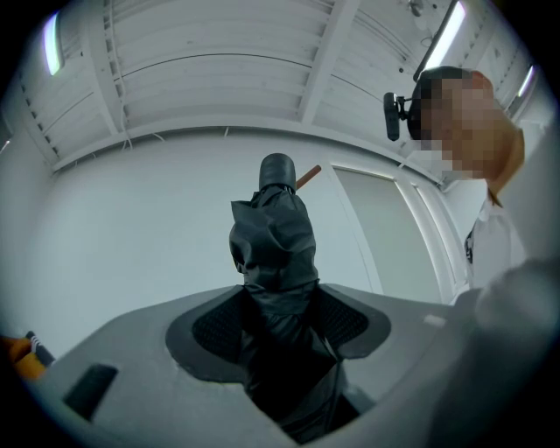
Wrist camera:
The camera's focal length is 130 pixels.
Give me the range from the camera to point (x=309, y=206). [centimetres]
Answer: ~86.8 centimetres
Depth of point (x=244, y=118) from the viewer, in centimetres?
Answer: ~97.1 centimetres
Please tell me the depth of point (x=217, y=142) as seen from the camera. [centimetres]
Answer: ~102.3 centimetres
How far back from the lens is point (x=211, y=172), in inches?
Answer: ~33.1 inches
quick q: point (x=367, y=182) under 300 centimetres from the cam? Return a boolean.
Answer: true
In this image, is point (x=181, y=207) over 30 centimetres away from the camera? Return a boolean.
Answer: true
